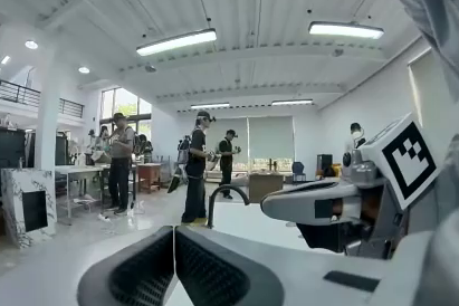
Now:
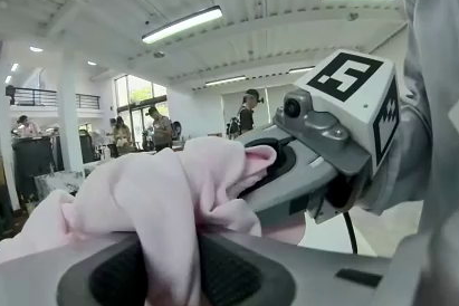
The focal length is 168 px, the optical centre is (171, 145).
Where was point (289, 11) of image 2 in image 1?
[279, 44]
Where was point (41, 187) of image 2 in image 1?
[6, 180]
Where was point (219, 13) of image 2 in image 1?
[213, 37]
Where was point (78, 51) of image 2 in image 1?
[72, 52]
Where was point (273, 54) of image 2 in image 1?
[258, 84]
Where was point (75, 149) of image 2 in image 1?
[49, 149]
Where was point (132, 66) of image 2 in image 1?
[122, 77]
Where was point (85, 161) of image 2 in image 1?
[57, 163]
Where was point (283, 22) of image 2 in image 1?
[271, 54]
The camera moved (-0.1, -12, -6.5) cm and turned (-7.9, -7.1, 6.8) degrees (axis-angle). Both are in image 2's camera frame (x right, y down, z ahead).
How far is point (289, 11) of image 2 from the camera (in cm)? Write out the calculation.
Same point in image 1: (279, 44)
Lens distortion: too large to triangulate
Estimated depth ≈ 188.9 cm
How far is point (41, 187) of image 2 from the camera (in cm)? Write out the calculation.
Same point in image 1: (6, 180)
Lens distortion: too large to triangulate
Estimated depth ≈ 163.8 cm
